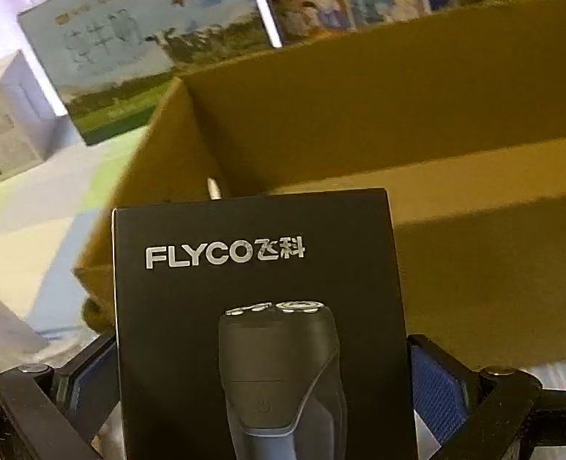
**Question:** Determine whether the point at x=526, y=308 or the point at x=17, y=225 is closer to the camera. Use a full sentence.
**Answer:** In this photo, of the point at x=526, y=308 and the point at x=17, y=225, the one closer to the camera is the point at x=526, y=308.

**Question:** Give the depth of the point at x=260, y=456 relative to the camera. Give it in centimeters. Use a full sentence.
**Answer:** The estimated depth of the point at x=260, y=456 from the camera is 10.2 cm.

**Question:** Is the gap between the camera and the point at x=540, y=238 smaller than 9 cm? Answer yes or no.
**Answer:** no

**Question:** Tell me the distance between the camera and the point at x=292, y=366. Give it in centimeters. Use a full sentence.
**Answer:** Looking through the camera, the point at x=292, y=366 is about 10.7 cm away.

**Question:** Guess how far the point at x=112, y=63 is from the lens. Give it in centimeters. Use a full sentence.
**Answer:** The point at x=112, y=63 sits 61.5 cm from the camera.

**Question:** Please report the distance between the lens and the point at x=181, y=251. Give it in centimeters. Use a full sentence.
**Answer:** The z-distance from the camera to the point at x=181, y=251 is 13.1 cm.

